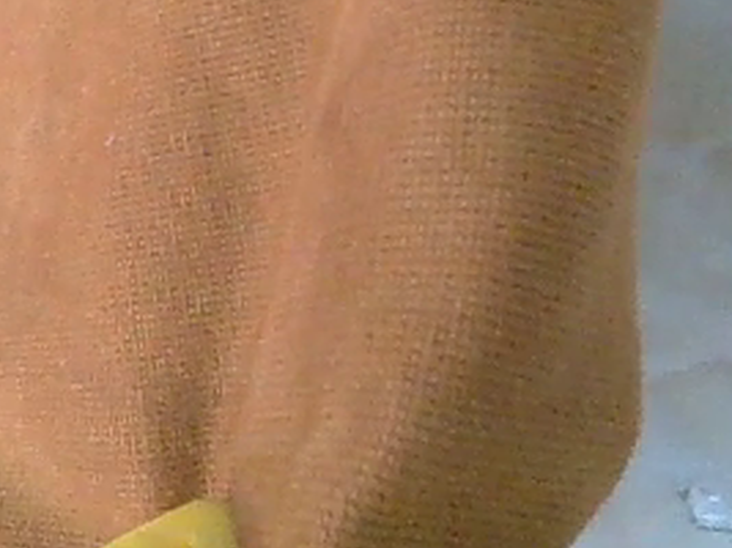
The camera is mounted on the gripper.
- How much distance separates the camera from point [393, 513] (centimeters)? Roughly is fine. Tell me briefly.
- Approximately 7 centimetres.
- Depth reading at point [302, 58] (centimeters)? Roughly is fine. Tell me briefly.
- I'd estimate 11 centimetres.
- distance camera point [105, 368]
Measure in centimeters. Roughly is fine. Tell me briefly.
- Somewhere near 12 centimetres.
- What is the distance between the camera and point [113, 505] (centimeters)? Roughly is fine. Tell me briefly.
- Roughly 11 centimetres from the viewpoint.
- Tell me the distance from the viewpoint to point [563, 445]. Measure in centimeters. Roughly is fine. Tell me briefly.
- Somewhere near 7 centimetres.
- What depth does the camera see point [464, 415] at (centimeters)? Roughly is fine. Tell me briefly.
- Point [464, 415] sits about 7 centimetres away.
